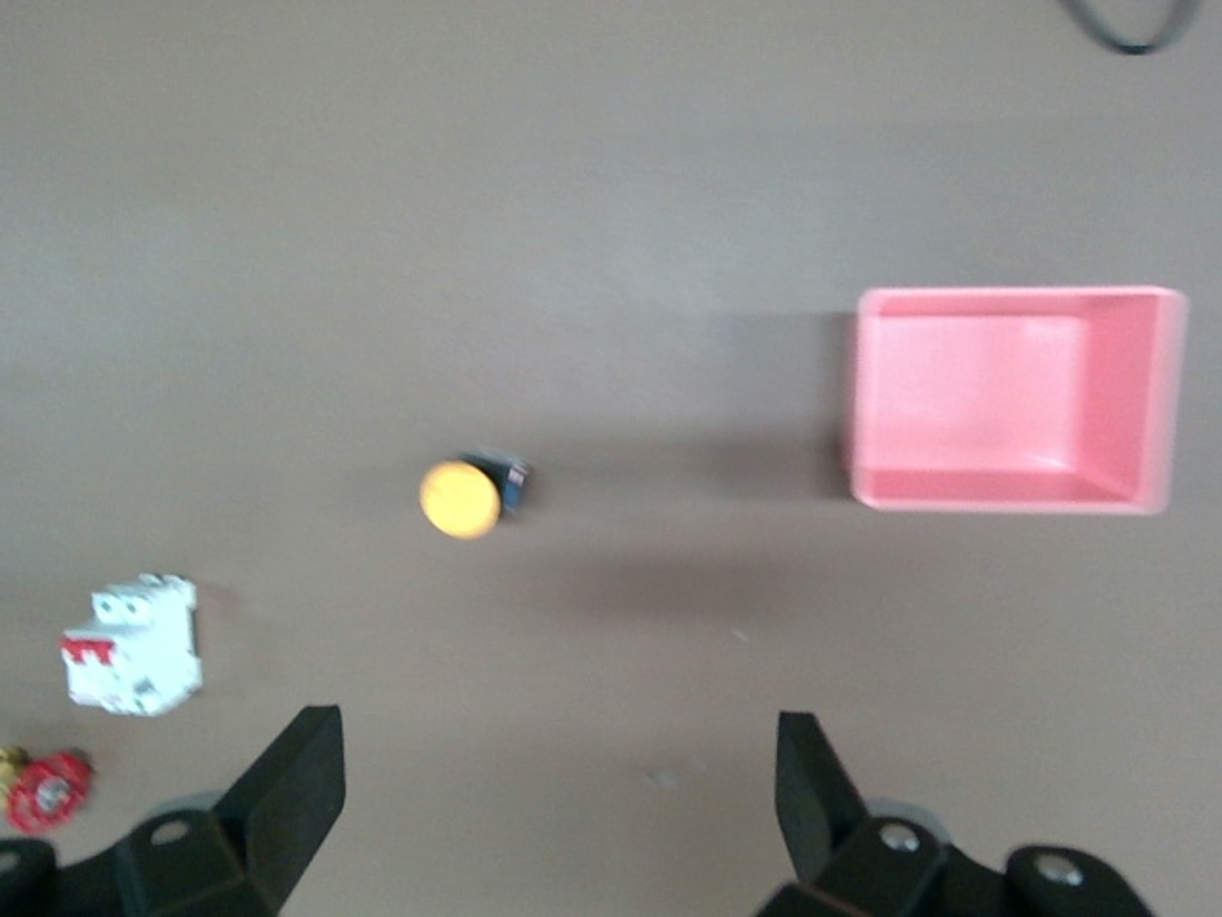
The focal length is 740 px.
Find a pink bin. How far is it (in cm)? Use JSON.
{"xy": [1020, 400], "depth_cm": 42.7}
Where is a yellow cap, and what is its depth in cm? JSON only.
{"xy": [461, 501], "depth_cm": 37.6}
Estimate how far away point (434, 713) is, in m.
0.49
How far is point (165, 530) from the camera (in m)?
0.49
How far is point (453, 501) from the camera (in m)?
0.38
